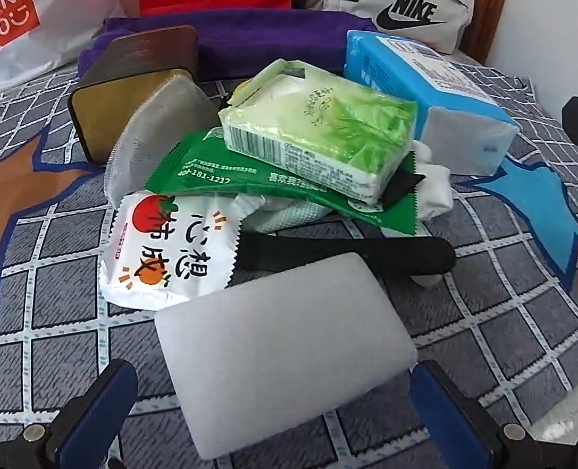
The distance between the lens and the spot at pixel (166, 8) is 14.5 inches.
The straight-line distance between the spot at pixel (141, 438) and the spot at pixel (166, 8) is 20.0 inches.
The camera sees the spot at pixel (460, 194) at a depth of 7.9 inches.
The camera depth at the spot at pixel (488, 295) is 6.1 inches.
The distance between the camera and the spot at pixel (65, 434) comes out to 2.2 inches.
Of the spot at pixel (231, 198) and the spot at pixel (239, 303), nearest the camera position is the spot at pixel (239, 303).
